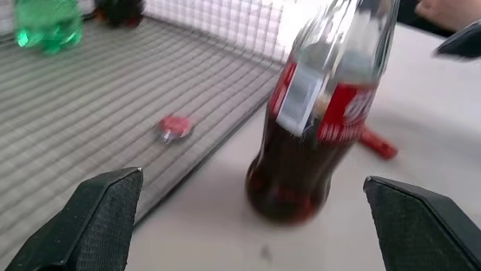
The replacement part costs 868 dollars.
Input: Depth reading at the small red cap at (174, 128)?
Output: 26.9 centimeters
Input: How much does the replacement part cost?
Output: The replacement part costs 868 dollars.
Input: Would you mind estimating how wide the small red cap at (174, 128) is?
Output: 2.3 centimeters
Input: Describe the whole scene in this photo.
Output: A clear bottle of dark liquid with a red label is on a pale surface, in front of two dark gripper fingers. To the left is a grey ribbed tray or rack with a small red item on it, and the lower parts of a green object and a dark one show at the top left. Another red object lies behind the bottle, and part of a hand shows at the top right.
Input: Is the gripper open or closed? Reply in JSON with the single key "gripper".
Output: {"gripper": "open"}
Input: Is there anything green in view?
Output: Yes, at the top left.
